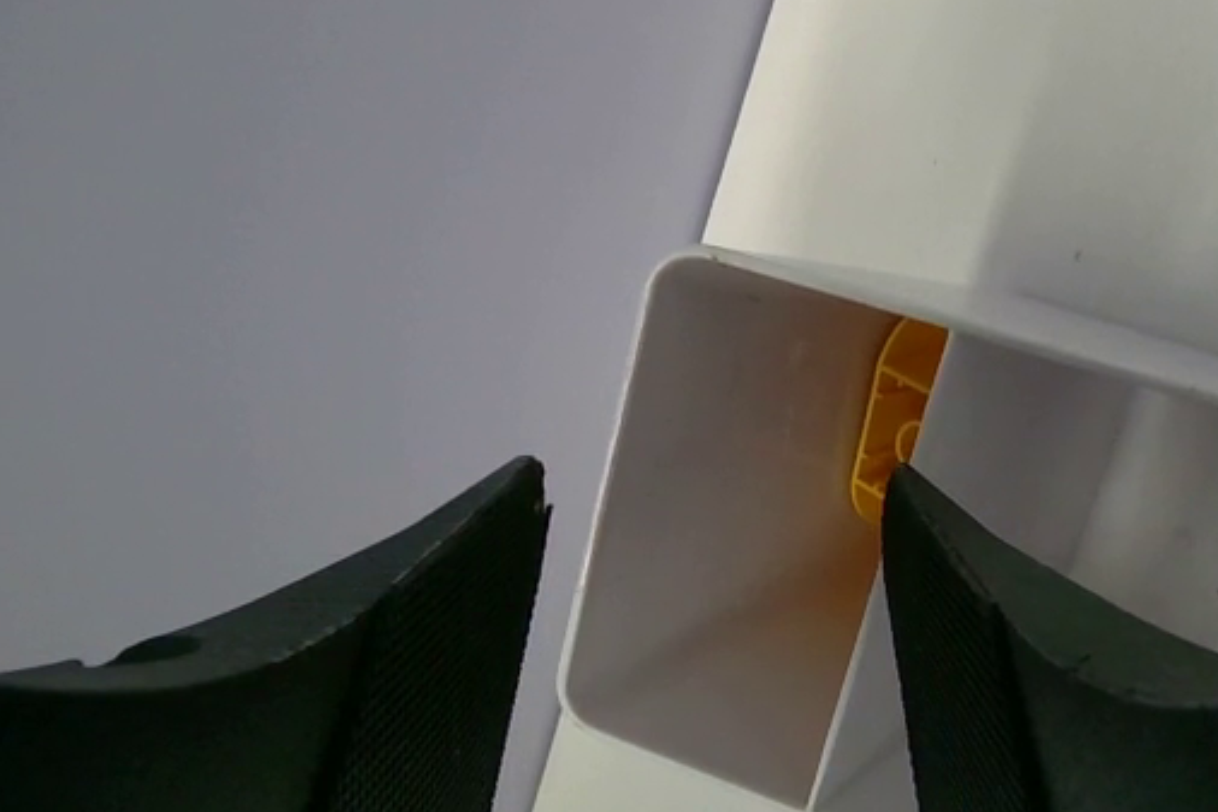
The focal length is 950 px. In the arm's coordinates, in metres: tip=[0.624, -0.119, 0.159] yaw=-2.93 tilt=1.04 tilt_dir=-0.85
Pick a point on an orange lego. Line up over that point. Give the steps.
Orange lego: pixel (894, 415)
Spot straight below the gripper: (1057, 427)
Error right in the image ≈ -0.017 m
Error up in the image ≈ 0.006 m
Image right, in the arm's axes = (cos(yaw), sin(yaw)) = (cos(-2.93), sin(-2.93)) = (-0.978, -0.210)
Image up, in the arm's axes = (-sin(yaw), cos(yaw)) = (0.210, -0.978)
Move = error right · image right + error up · image up = -0.017 · (-0.978, -0.210) + 0.006 · (0.210, -0.978) = (0.018, -0.002) m
Target = tip + move = (0.624, -0.119) + (0.018, -0.002) = (0.642, -0.121) m
Distance to move = √(0.018² + (-0.002)²) = 0.018 m
Already lined up (within 0.02 m)? 0.018 < 0.02, so yes
